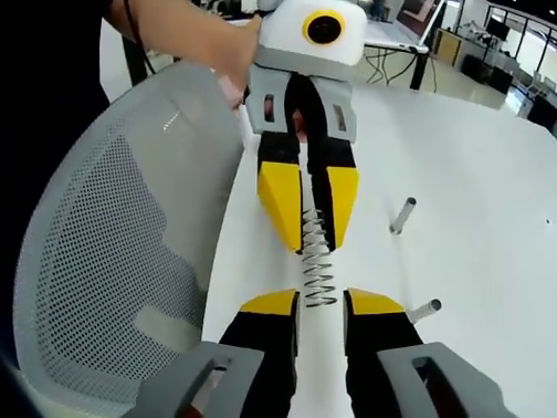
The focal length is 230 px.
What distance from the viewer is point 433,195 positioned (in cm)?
29.2

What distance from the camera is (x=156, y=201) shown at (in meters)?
0.237

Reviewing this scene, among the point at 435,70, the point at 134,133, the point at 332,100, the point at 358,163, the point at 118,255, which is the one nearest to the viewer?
the point at 332,100

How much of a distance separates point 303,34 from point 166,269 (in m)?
0.247

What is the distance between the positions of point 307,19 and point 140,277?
25.3 cm

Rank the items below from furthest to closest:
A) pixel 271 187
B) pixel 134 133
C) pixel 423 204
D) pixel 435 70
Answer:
pixel 435 70 > pixel 423 204 > pixel 134 133 > pixel 271 187

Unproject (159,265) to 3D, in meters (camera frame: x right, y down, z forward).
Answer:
(-0.129, 0.062, 0.224)

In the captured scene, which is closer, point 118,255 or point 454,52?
point 118,255

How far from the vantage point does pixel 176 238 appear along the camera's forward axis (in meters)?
0.254

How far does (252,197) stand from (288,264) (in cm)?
10.7

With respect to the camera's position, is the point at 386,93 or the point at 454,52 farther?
the point at 454,52

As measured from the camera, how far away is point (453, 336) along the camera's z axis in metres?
0.169

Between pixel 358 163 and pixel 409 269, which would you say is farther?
pixel 358 163

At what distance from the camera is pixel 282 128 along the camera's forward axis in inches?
5.60

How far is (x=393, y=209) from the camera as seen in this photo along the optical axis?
11.08 inches

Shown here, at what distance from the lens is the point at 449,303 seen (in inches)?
7.62

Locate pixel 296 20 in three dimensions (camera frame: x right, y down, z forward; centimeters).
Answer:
(0.6, -10.2, 9.7)

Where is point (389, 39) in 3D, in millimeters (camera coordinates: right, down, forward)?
(249, -402, 400)

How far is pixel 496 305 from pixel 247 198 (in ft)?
1.173

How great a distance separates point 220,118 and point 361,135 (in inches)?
9.80

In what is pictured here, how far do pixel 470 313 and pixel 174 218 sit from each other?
360mm

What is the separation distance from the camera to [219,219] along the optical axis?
32.0 cm

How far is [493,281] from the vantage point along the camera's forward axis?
0.194 meters
